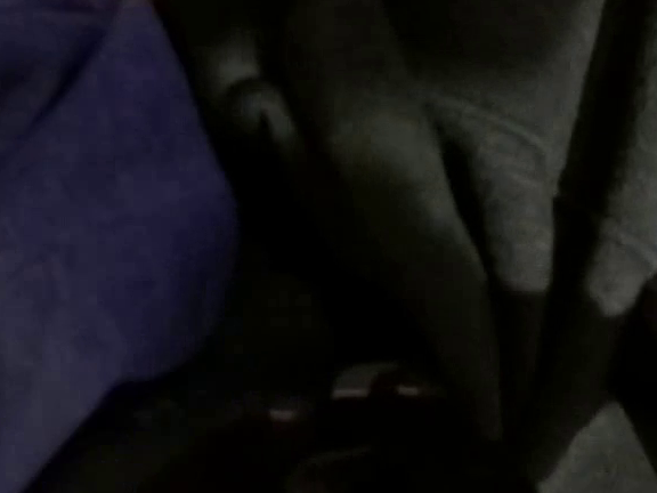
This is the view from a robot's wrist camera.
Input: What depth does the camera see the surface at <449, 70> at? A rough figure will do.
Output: 15 centimetres
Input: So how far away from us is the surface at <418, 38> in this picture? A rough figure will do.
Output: 15 centimetres
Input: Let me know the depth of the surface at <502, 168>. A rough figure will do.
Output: 15 centimetres
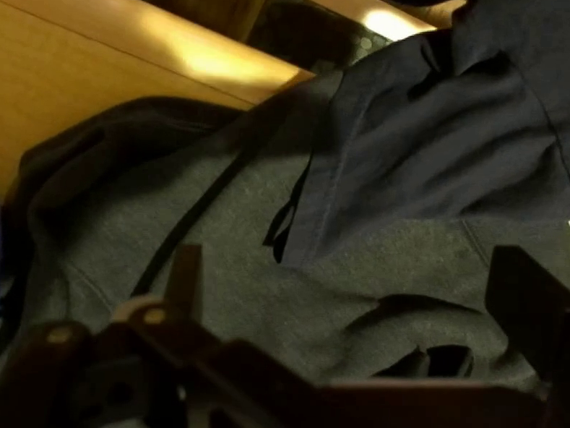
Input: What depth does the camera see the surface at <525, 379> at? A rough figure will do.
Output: 37 centimetres
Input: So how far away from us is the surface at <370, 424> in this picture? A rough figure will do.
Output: 8 centimetres
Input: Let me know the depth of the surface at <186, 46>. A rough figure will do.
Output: 28 centimetres
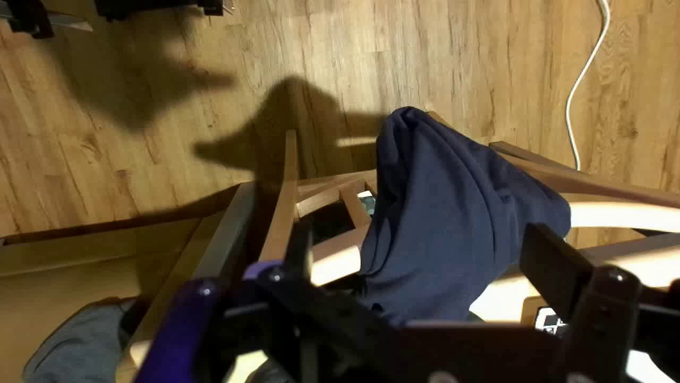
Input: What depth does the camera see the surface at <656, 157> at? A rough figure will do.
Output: 140 centimetres
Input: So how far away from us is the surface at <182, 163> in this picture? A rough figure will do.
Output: 121 centimetres
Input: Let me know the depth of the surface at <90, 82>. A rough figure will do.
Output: 111 centimetres
